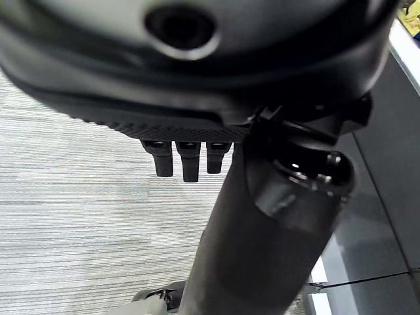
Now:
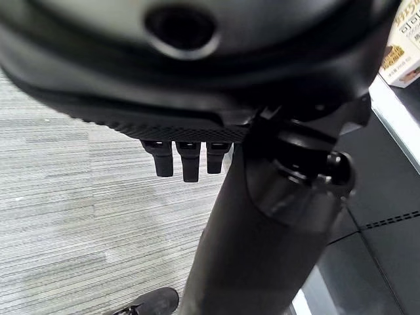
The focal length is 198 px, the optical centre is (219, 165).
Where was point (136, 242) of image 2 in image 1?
[177, 233]
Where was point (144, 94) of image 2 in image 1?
on the gripper
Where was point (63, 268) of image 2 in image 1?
[116, 241]
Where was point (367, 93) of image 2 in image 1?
on the gripper
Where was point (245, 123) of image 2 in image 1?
on the gripper
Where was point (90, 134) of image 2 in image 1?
hidden
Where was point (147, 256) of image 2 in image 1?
[185, 248]
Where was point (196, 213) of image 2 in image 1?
hidden
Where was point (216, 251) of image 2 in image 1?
on the gripper
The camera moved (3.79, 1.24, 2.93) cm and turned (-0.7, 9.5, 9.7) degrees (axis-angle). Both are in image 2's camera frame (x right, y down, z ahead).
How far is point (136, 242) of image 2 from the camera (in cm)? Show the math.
Same point in image 1: (177, 233)
Lens distortion: small
With the camera's turn undone = (177, 233) rotated by (0.7, -9.5, -9.7) degrees = (154, 243)
Parallax in x = 154 − 136 = 18 px
Pixels from centre = 154 − 219 = -65 px
Depth = (focal length × move right − pixels from centre × move ahead) ÷ parallax = (198 × 3.79 − (-65) × 2.93) ÷ 18 = (750.42 − (-190.45)) ÷ 18 = 940.87 ÷ 18 = 52.3 cm
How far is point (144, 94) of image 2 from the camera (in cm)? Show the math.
Same point in image 1: it moves with the camera, so can't triangulate
Estimated depth ≈ 5.6 cm
